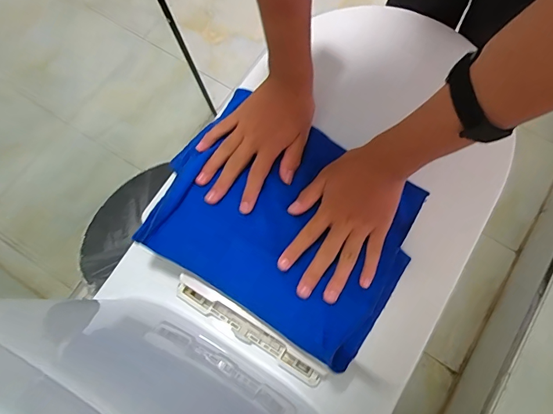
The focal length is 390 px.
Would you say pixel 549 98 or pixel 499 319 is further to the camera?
pixel 499 319

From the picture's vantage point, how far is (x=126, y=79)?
106.7cm

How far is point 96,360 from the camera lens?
429mm

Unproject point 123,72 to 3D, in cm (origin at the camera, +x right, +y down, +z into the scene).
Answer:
(-39.9, -35.4, 107.5)

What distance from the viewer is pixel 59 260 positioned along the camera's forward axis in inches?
37.20

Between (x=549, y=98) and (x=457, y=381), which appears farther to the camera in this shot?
(x=457, y=381)

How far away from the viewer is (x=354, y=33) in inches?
21.26

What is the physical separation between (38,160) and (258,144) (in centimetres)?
78.6

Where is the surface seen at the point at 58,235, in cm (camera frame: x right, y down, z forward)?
(-48.6, 6.5, 93.2)

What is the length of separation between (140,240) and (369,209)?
25.8 centimetres

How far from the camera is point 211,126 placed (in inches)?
19.31

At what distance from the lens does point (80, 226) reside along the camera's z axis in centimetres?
96.1

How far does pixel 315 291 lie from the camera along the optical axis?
0.424m

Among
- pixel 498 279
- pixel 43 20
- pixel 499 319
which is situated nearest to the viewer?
pixel 499 319

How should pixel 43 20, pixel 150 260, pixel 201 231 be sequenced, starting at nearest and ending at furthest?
pixel 201 231, pixel 150 260, pixel 43 20

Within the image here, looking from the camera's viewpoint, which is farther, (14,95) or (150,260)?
(14,95)

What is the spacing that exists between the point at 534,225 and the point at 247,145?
0.737 meters

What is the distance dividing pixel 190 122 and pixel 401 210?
69.0 cm

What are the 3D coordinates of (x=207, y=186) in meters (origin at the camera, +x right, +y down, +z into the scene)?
(-0.080, -0.024, 0.470)

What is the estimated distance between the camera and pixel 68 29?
1257 millimetres

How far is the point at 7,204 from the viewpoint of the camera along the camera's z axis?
0.951 metres

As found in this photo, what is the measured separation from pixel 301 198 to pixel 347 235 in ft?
0.222

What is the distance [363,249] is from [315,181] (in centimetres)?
9.3
